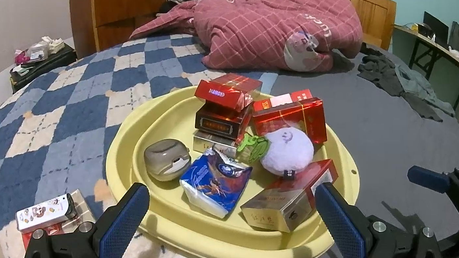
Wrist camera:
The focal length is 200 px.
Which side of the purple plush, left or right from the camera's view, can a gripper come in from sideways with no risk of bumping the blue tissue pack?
right
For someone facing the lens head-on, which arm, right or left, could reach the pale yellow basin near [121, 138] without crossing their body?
right
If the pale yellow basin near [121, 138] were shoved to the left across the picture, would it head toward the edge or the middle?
the edge
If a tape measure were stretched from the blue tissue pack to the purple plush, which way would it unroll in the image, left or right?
right
